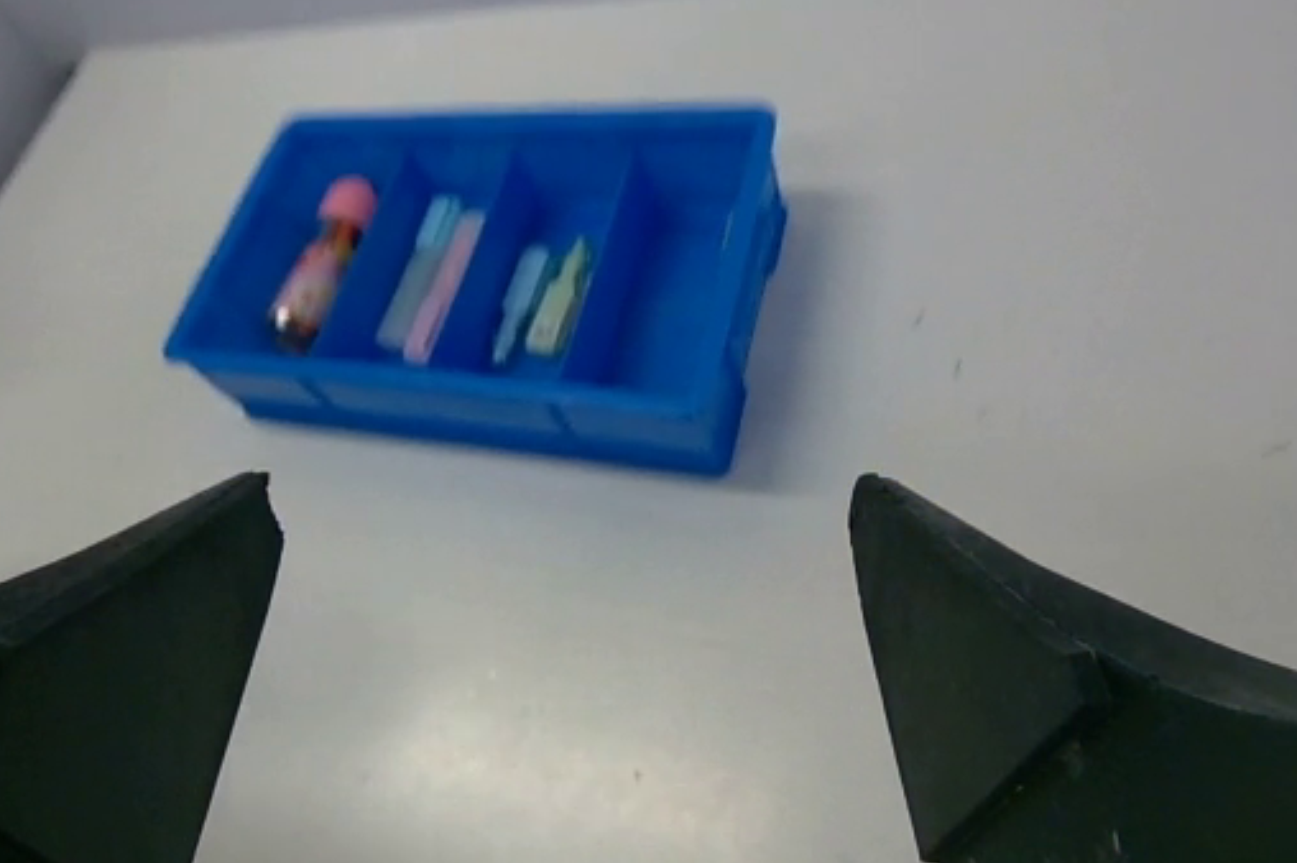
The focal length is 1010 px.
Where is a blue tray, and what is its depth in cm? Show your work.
Pixel: (670, 192)
Edge pixels: (455, 440), (496, 113)
Apparent span = sqrt((496 - 455)**2 + (440 - 113)**2) = 330 px
Real span ~ 20.4 cm
Depth = focal length * real span / apparent span = 1010 * 20.4 / 330 = 62.4 cm
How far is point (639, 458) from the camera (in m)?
0.546
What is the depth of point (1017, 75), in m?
0.621
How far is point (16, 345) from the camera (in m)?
0.784
